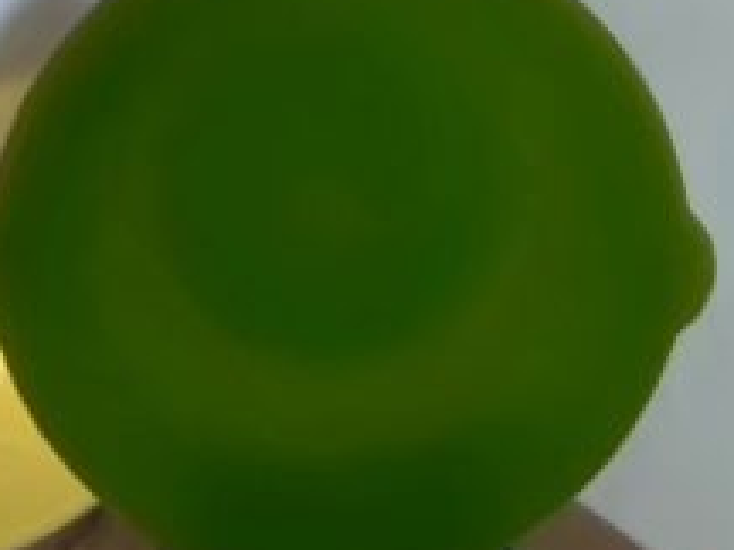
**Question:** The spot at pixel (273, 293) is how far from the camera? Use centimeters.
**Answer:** around 7.2cm

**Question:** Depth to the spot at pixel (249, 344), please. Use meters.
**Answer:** around 0.073m

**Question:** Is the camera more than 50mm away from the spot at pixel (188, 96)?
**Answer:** yes

